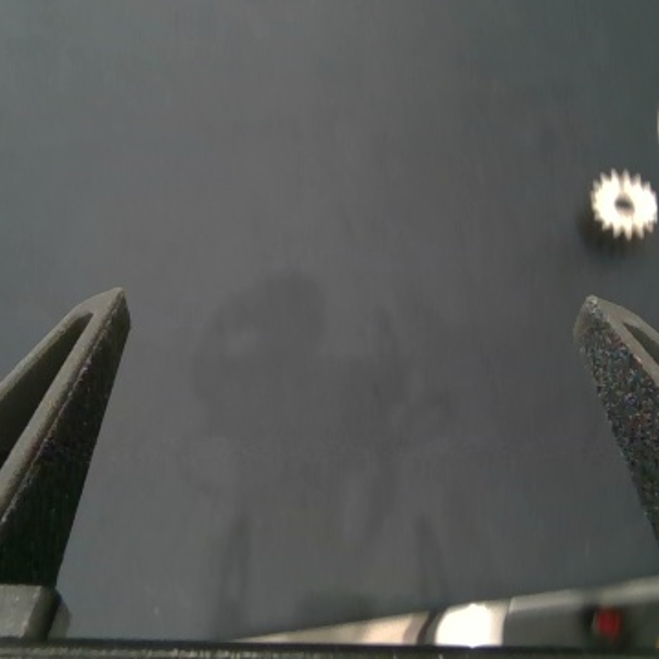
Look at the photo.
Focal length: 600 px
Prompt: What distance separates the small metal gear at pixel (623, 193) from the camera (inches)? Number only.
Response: 15.3

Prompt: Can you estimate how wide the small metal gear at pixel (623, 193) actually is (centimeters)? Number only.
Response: 4.1

